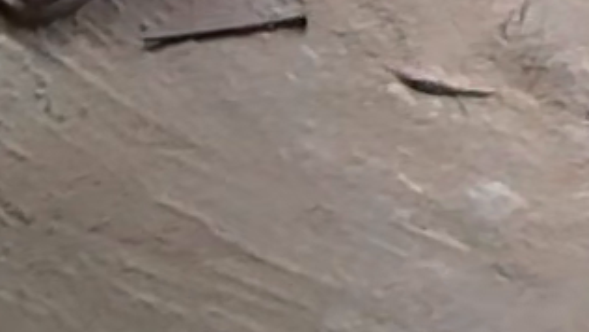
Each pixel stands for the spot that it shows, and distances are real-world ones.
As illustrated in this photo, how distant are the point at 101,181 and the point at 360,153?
0.150 meters

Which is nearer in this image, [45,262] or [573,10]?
[45,262]

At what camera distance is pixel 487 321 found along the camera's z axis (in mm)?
563

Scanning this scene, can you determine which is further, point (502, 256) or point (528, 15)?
point (528, 15)

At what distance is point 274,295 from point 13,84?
19.9 cm

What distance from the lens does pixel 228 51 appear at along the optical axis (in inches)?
24.72

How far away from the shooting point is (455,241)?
58.4 cm

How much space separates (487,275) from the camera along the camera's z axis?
57.3 cm

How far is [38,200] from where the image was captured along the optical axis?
584mm

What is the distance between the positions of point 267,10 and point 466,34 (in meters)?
0.122

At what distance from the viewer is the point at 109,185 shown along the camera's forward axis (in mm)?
591

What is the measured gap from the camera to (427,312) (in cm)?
56.6

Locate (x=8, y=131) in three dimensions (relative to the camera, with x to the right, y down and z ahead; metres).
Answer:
(-0.165, -0.020, 0.598)

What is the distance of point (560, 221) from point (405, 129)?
0.336 feet

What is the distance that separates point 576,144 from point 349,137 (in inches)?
5.16

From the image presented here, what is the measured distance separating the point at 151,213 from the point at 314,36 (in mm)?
149

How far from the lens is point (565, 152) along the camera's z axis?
0.607m

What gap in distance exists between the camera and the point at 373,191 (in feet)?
1.960

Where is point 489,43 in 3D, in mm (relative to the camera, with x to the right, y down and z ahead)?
(117, -73, 635)

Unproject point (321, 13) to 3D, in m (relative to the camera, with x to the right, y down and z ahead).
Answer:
(0.016, -0.093, 0.642)
